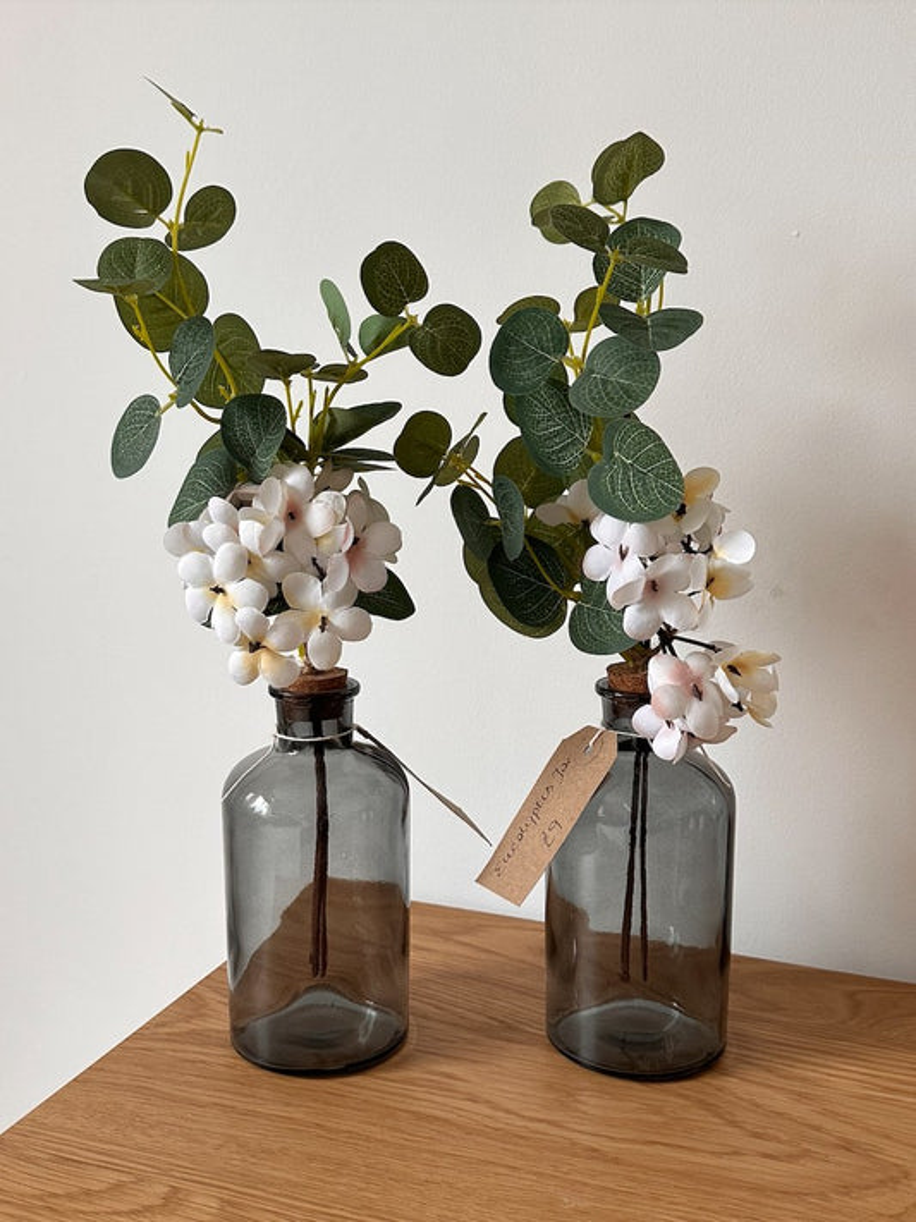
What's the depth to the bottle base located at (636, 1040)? 78.5 centimetres or so.
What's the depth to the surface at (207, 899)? 101.5 centimetres or so.
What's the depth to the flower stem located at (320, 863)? 78.4 centimetres or so.
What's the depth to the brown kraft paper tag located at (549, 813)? 78.0 centimetres or so.
